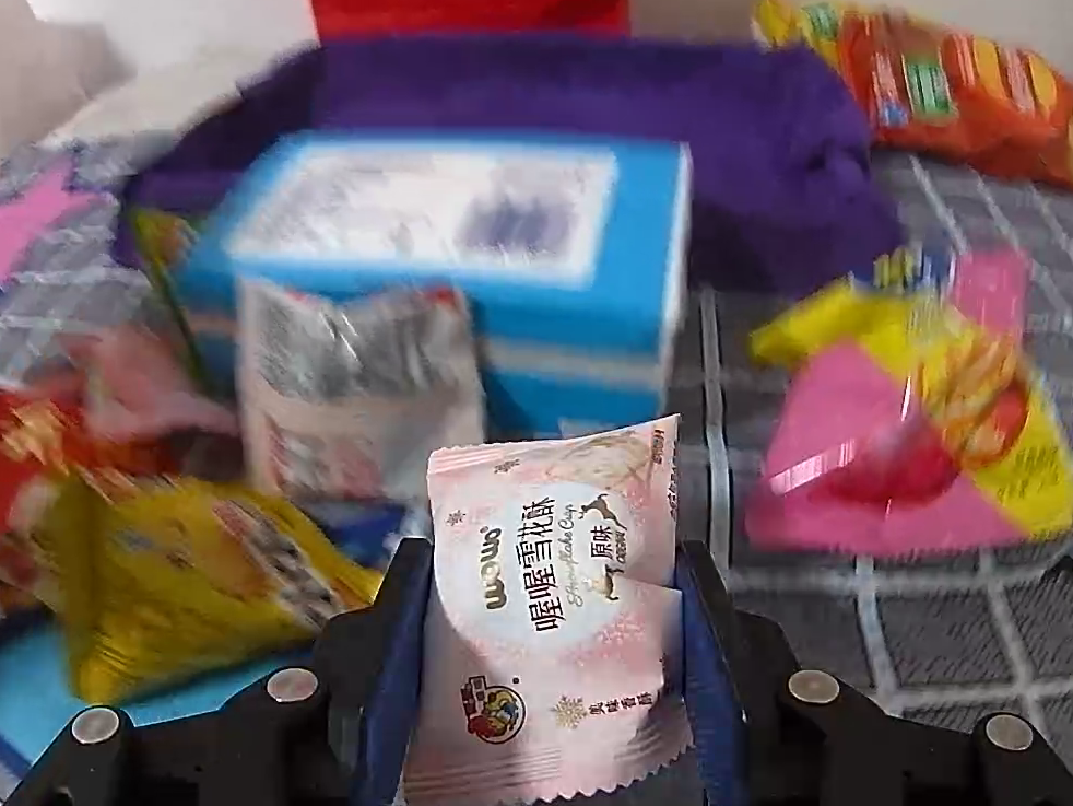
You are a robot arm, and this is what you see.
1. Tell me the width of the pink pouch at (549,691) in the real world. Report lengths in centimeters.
4.0 centimeters
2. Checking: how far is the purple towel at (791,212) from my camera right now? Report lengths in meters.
0.232 meters
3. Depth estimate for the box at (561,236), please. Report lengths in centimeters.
18.0 centimeters
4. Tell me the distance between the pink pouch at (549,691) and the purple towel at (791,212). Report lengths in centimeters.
19.7 centimeters
